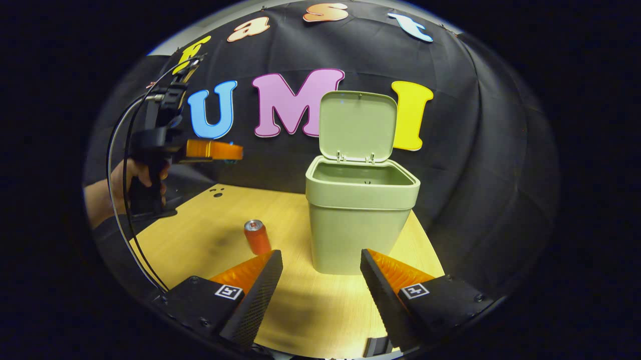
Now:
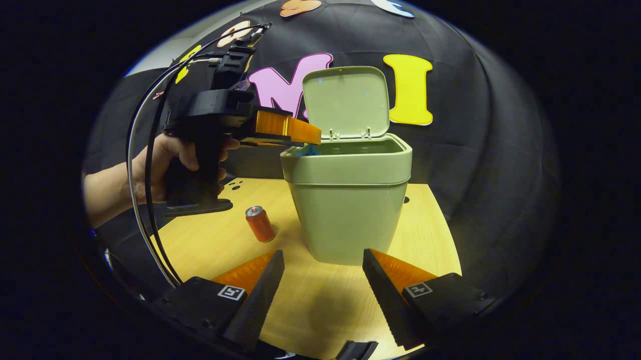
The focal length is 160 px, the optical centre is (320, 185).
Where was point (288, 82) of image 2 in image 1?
[294, 93]
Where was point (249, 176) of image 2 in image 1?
[231, 183]
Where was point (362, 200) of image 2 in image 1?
[375, 222]
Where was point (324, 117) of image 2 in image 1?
[335, 138]
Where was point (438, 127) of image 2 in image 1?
[424, 152]
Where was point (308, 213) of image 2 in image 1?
[323, 232]
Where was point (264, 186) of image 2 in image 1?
[249, 195]
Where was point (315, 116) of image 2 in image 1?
[326, 136]
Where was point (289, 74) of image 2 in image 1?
[297, 85]
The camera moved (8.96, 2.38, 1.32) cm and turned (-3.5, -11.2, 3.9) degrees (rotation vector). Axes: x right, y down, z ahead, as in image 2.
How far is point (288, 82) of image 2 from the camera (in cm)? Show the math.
In image 1: (294, 93)
Lens distortion: too large to triangulate
Depth ≈ 46.1 cm
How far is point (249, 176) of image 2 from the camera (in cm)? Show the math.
In image 1: (231, 183)
Lens distortion: too large to triangulate
Depth ≈ 93.5 cm
